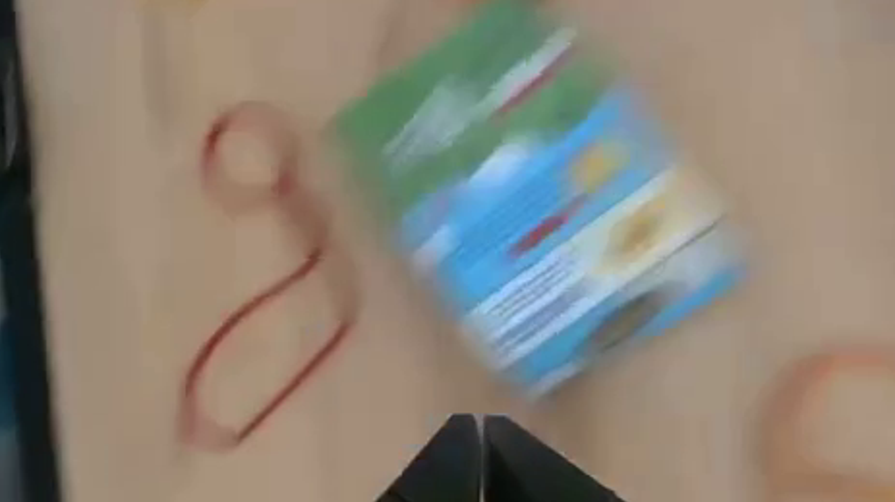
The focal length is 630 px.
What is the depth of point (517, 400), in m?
0.20
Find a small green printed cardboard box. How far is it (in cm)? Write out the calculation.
Pixel: (534, 209)
Opposite edges: (421, 53), (644, 337)
Size in pixels = sqrt((644 - 421)**2 + (337 - 53)**2) = 361 px
Actual size ~ 10.8 cm
Distance from the camera = focal length * actual size / size in pixels = 630 * 10.8 / 361 = 18.8 cm
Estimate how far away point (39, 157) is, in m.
0.25
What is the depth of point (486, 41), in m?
0.18
